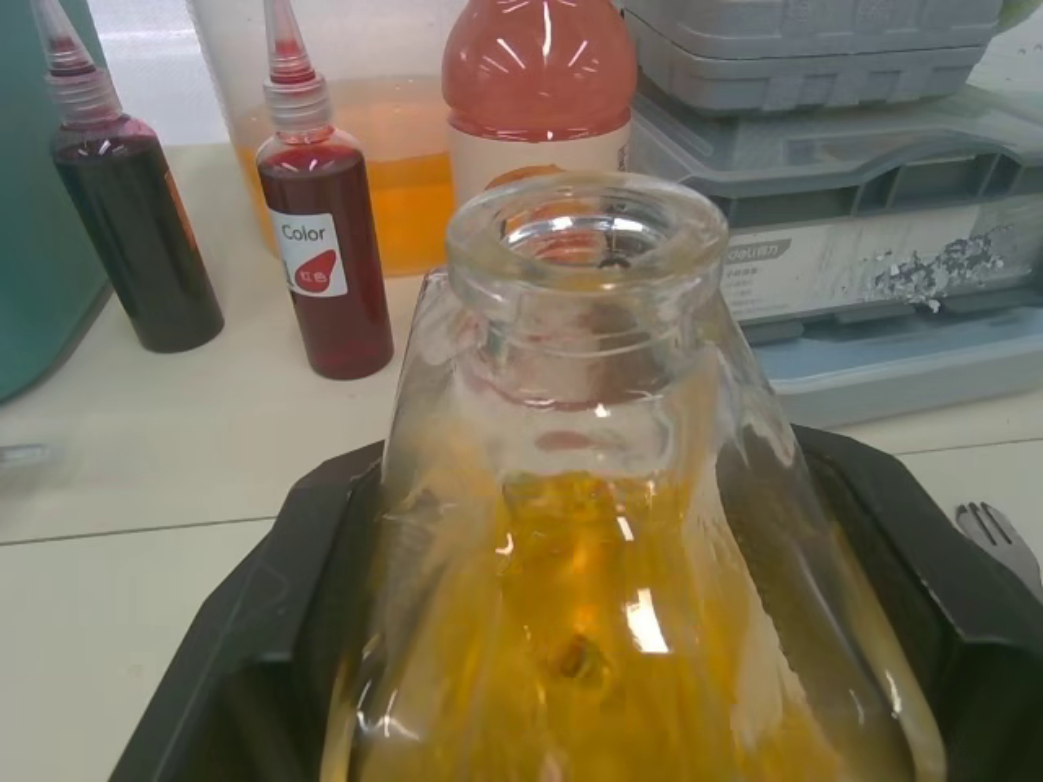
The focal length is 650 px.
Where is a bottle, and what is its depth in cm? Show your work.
Pixel: (310, 163)
Endpoints: (265, 201), (365, 176)
Size in pixels = sqrt((365 - 265)^2 + (201 - 176)^2) = 103 px
Real size: about 3.8 cm
Distance = focal length * real size / size in pixels = 650 * 3.8 / 103 = 24.0 cm
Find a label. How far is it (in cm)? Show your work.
Pixel: (310, 248)
Endpoints: (301, 216), (321, 296)
Size in pixels = sqrt((321 - 301)^2 + (296 - 216)^2) = 82 px
Real size: about 3.2 cm
Distance = focal length * real size / size in pixels = 650 * 3.2 / 82 = 25.4 cm
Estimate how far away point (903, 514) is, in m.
0.07
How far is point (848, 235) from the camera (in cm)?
21.8
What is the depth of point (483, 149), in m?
0.21
